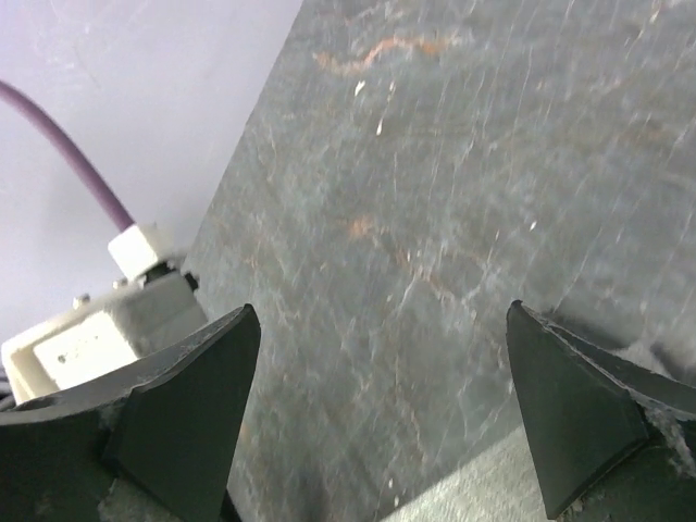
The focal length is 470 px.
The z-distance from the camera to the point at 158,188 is twenty-three inches.
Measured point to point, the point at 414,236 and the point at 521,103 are three inches apart.
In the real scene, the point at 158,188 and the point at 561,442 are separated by twenty-three inches, point to point.
